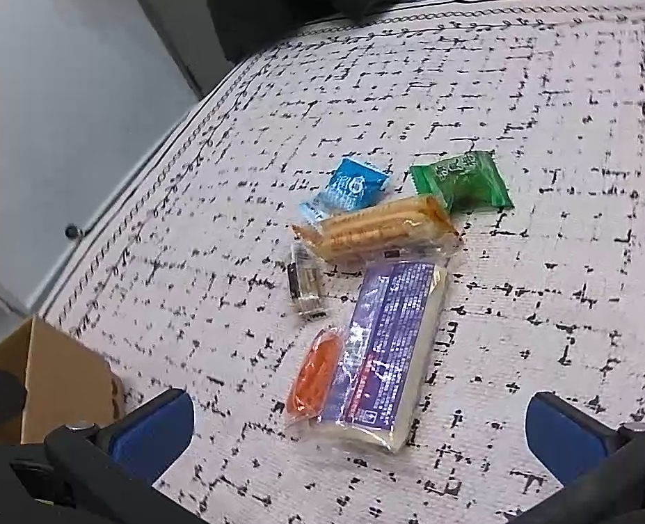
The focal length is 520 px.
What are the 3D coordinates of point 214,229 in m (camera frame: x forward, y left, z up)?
(0.441, 0.093, 0.028)

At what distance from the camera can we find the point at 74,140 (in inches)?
53.00

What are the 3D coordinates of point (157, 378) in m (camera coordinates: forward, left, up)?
(0.361, 0.122, -0.084)

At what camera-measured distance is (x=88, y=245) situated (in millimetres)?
524

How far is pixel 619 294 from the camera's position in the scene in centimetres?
23.4

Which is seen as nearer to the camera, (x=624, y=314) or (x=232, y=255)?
(x=624, y=314)

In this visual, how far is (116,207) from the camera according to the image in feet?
1.808

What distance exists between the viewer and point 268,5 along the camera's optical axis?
0.596 meters

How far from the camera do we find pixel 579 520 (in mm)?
58

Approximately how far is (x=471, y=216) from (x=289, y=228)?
14.5 cm

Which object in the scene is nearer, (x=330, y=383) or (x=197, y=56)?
(x=330, y=383)

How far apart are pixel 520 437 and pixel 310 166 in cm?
29.5

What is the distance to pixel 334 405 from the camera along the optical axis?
0.798 ft

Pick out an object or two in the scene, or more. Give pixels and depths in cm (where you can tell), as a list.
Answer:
- orange packet [316, 375]: 27.0 cm
- blue packet [352, 187]: 36.5 cm
- purple-white pack [392, 354]: 25.0 cm
- biscuit pack [378, 229]: 29.8 cm
- small clear packet [307, 288]
- green packet [460, 181]: 31.0 cm

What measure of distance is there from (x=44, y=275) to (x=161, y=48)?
2.604ft

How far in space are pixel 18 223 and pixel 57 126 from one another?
291 mm

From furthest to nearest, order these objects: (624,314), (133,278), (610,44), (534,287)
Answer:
(133,278) → (610,44) → (534,287) → (624,314)

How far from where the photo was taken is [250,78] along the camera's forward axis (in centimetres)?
60.5
